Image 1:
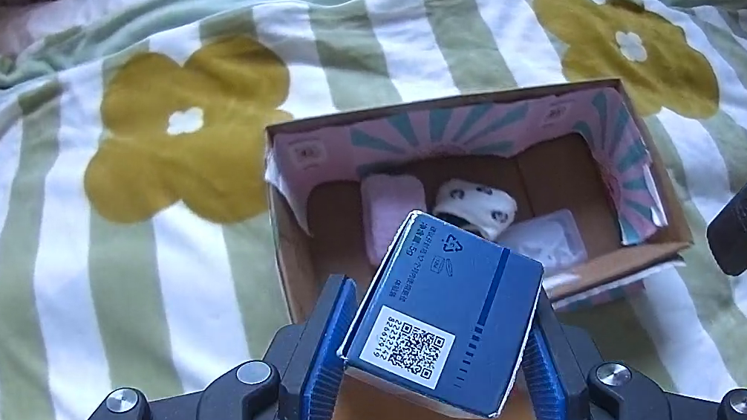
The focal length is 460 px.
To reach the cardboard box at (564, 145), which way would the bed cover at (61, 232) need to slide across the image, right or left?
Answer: right
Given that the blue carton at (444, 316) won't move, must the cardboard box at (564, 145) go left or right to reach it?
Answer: left
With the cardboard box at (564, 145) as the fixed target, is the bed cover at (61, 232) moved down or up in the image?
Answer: up
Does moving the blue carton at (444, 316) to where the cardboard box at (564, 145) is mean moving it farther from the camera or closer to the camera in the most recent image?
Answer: farther
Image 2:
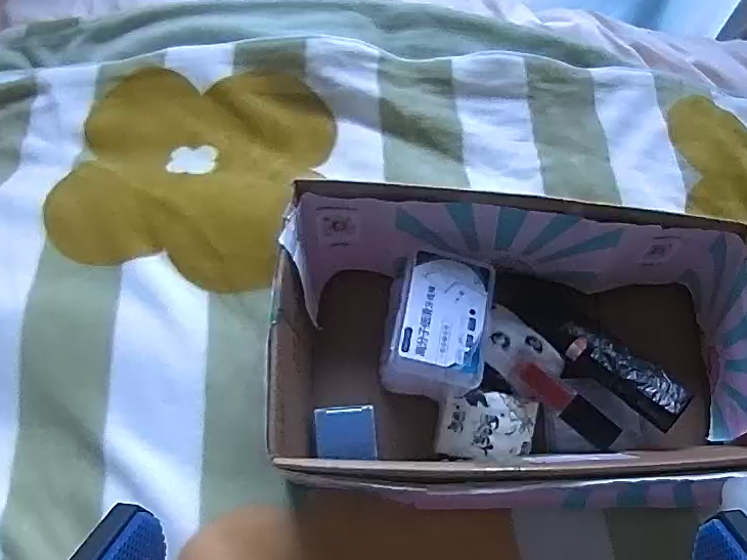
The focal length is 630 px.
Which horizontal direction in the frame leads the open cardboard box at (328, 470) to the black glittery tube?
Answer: right
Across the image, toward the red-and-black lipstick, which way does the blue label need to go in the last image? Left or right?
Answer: right
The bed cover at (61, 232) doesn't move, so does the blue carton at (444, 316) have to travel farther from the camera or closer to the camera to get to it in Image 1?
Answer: farther
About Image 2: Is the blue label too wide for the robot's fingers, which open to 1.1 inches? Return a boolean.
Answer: true
